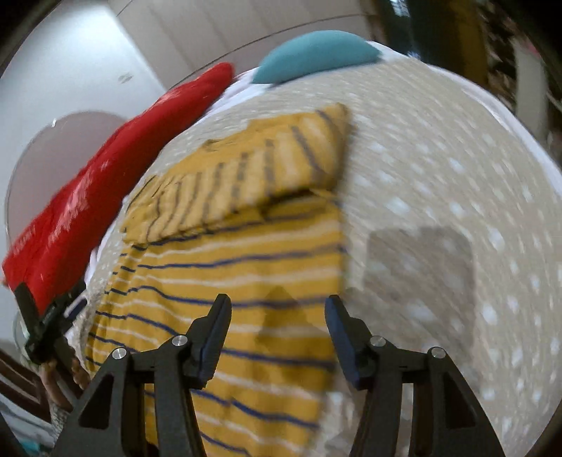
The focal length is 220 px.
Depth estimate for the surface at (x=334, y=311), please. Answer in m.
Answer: About 0.098 meters
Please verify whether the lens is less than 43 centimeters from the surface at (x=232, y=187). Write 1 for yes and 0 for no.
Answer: 1
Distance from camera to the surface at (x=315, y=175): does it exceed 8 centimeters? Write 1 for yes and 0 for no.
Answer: 1
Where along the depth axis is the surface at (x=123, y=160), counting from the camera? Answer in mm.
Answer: About 507 millimeters
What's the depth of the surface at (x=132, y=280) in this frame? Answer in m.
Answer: About 0.265 meters
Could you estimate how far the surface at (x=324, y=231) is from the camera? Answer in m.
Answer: About 0.179 meters
